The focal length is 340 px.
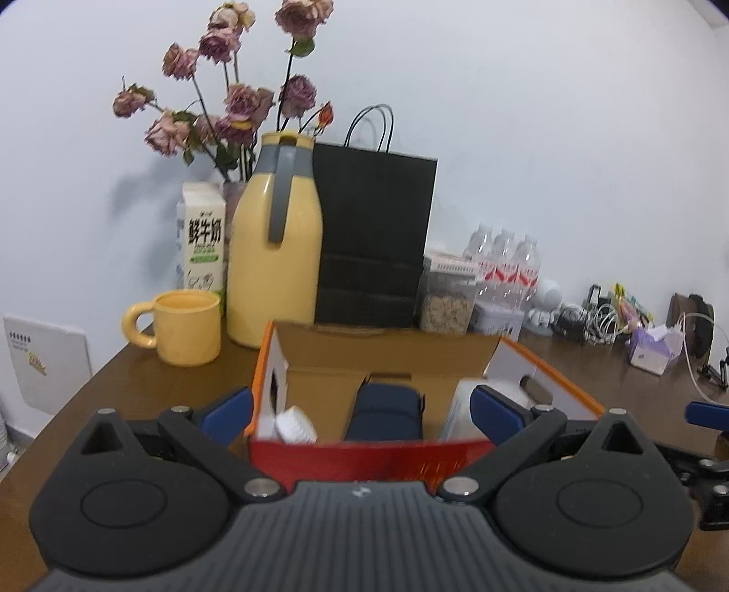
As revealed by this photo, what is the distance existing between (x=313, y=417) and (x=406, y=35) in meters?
0.775

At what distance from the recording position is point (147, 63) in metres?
0.526

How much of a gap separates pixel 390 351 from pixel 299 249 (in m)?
0.185

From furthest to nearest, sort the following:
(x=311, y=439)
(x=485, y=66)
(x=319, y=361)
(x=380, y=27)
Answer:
1. (x=485, y=66)
2. (x=380, y=27)
3. (x=319, y=361)
4. (x=311, y=439)

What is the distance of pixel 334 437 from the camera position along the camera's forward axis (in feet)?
1.042

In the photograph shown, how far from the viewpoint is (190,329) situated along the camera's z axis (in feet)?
1.263

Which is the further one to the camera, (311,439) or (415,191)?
(415,191)

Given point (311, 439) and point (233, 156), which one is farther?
point (233, 156)

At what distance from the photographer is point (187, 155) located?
0.464 m

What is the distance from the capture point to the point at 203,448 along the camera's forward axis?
7.1 cm

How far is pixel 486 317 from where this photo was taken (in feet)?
2.124

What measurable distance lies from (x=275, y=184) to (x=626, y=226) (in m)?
0.978

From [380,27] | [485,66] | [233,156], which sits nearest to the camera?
[233,156]

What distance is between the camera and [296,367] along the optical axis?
428 millimetres

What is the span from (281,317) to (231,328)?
3.42 inches

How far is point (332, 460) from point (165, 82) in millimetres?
816

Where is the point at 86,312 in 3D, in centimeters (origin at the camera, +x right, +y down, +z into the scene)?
(-72.3, 2.1, 67.6)

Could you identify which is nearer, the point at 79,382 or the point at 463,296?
the point at 463,296

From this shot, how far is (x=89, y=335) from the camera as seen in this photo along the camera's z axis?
693mm

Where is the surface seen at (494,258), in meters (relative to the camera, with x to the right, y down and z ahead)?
(0.299, -0.104, 0.723)

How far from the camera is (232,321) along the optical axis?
1.588 feet

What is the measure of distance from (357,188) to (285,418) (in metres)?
0.435

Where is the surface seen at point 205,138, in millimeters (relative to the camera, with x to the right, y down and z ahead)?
(-278, -295, 508)
